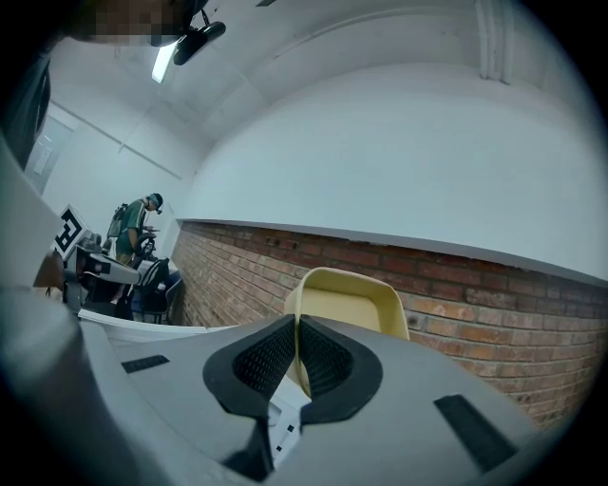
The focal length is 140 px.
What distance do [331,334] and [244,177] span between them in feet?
3.437

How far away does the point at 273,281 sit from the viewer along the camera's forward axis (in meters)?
0.690

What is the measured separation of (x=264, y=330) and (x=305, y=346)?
0.120ft

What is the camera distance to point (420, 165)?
359 mm

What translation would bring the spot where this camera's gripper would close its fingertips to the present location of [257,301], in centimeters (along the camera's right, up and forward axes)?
(-21.2, -24.9, 59.2)

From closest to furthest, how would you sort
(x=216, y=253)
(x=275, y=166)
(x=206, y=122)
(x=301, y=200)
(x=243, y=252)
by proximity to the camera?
1. (x=301, y=200)
2. (x=275, y=166)
3. (x=243, y=252)
4. (x=216, y=253)
5. (x=206, y=122)

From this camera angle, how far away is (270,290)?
2.229 feet

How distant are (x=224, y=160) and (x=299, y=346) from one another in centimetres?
174.8

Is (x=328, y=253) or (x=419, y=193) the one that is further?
(x=328, y=253)

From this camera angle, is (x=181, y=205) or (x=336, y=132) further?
(x=181, y=205)

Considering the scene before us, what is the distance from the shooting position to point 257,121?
129.4cm

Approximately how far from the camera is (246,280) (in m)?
0.788

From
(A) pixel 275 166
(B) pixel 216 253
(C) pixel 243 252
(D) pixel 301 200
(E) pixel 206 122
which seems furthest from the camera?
(E) pixel 206 122

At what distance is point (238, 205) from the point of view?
80.6cm

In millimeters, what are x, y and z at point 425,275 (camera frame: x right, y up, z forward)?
(413, -107, 379)

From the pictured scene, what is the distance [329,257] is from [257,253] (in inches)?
16.78

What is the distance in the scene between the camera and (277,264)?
0.708 metres

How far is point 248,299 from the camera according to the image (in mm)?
734

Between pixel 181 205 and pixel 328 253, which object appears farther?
pixel 181 205

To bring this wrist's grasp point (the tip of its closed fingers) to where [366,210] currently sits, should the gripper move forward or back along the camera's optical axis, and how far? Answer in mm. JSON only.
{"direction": "forward", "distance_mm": 311}

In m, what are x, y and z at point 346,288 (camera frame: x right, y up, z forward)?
(0.054, -0.053, 0.159)

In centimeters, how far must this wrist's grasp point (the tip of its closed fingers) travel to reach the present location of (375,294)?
12.2

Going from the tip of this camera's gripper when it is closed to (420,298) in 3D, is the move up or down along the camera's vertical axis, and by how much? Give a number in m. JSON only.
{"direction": "down", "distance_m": 0.126}

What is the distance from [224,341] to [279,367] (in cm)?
4.5

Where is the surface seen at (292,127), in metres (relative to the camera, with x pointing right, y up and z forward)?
(-0.055, 0.794, 0.825)

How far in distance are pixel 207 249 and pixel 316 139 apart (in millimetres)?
1219

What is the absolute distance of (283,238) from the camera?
74.1cm
